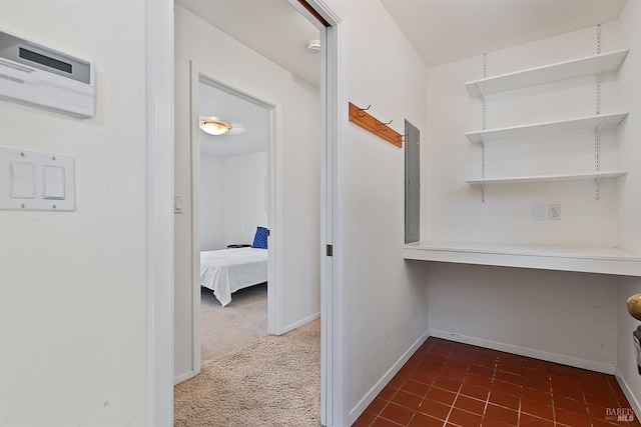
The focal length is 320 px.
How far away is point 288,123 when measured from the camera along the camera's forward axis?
3.14m

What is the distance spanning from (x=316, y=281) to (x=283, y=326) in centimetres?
65

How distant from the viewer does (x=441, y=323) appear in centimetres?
297

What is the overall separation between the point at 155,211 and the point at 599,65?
2.93 m

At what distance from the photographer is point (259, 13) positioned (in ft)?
7.20

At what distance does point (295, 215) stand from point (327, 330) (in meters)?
1.64

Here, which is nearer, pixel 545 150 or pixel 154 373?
pixel 154 373

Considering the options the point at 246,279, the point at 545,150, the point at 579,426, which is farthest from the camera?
the point at 246,279

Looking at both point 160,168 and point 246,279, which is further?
point 246,279

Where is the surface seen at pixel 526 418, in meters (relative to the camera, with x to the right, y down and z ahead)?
(1.16, 1.16, 1.79)

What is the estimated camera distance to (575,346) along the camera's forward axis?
2420 millimetres

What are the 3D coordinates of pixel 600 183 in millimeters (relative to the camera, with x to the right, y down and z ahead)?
(2066, -222, 2342)

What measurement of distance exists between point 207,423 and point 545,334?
254 centimetres

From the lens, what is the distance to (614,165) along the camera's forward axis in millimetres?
2275

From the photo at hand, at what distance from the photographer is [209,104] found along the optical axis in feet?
12.6

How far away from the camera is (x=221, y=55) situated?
2.44 metres

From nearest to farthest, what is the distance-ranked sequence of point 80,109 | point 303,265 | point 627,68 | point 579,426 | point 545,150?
1. point 80,109
2. point 579,426
3. point 627,68
4. point 545,150
5. point 303,265

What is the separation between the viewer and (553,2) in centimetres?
207

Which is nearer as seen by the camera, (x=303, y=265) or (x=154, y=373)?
(x=154, y=373)

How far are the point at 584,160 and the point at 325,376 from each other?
95.9 inches

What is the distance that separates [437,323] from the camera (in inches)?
118

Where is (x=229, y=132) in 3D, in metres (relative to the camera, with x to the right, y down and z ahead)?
(-1.39, -1.24, 4.85)

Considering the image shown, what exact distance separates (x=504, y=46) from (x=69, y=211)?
124 inches
